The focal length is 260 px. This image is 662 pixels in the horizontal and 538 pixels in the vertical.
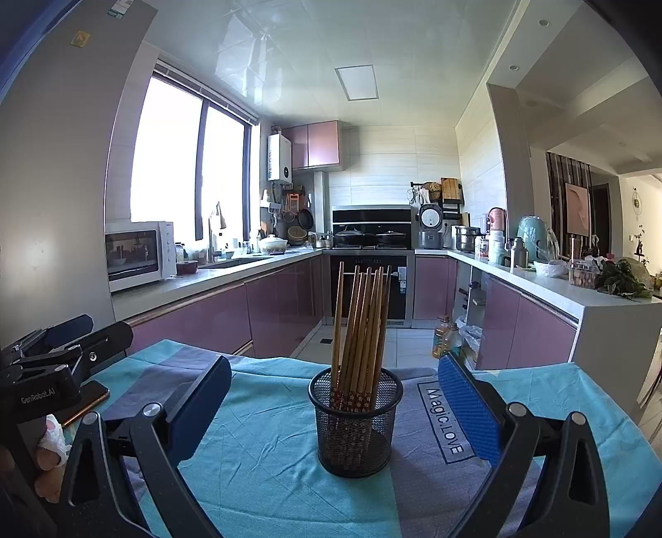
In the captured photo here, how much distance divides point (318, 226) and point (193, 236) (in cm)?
156.5

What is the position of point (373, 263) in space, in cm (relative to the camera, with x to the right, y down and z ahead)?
(38.1, -21.6, 237.9)

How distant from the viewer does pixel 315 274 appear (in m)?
2.332

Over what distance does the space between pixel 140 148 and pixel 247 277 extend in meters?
1.073

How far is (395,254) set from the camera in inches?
90.70

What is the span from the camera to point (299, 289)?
77.17 inches

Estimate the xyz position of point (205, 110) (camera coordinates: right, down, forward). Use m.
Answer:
(-1.020, -1.408, 1.480)

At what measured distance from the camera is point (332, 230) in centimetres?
284.8

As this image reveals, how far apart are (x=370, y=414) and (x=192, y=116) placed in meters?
2.130

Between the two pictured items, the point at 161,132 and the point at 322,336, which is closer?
the point at 161,132

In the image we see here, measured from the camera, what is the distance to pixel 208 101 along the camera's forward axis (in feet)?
4.757

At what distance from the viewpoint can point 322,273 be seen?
2.500 metres

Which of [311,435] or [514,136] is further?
[514,136]

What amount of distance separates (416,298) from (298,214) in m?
1.593

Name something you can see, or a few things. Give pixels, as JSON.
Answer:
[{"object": "phone", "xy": [85, 399]}, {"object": "black mesh cup", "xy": [355, 422]}]

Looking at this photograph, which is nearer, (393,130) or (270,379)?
(270,379)

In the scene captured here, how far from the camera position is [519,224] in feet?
4.331

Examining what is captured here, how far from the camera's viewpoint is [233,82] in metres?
1.439
